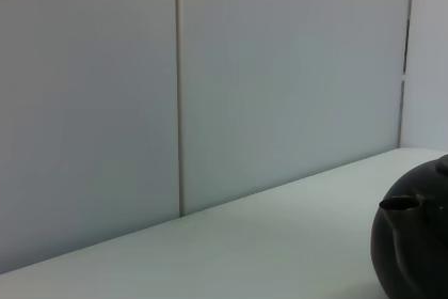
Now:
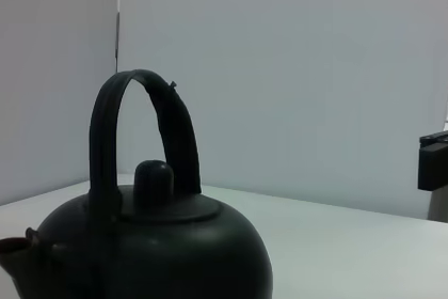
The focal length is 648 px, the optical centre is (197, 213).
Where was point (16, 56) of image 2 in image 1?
[318, 34]
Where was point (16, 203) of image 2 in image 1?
[313, 176]
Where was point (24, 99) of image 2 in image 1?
[322, 76]
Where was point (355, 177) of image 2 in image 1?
out of view
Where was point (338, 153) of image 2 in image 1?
out of view
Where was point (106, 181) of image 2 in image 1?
out of view
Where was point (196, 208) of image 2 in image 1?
out of view
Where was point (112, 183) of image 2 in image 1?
out of view
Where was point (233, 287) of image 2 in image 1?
out of view
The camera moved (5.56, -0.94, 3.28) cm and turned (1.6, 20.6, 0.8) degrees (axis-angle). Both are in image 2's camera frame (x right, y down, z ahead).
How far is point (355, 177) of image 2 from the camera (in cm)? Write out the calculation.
In image 1: out of view, so can't triangulate
Depth: about 75.5 cm
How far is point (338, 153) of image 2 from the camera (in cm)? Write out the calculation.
In image 1: out of view, so can't triangulate
Depth: about 75.6 cm
